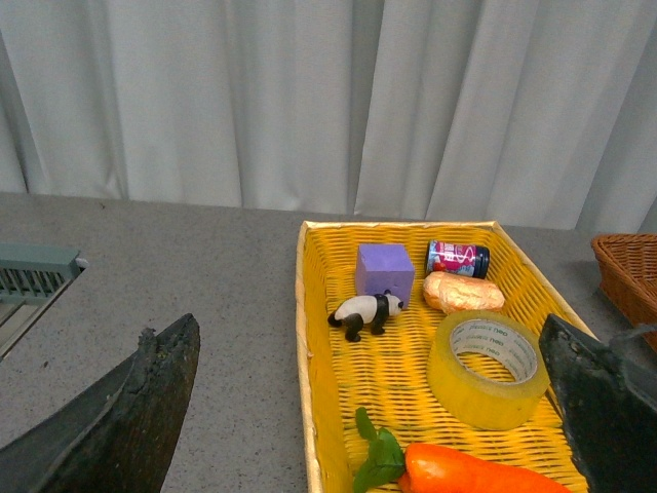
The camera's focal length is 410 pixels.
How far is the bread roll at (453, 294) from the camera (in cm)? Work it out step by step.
Physical size ≈ 9.3 cm
Edges: (423, 288), (503, 304)
Size in the image = √((503 − 423)² + (304 − 288)²) = 82 px
Depth = focal length × physical size / size in the image = 410 × 9.3 / 82 = 46.5 cm
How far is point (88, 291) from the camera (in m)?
0.535
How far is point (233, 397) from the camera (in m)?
0.406
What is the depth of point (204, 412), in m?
0.392
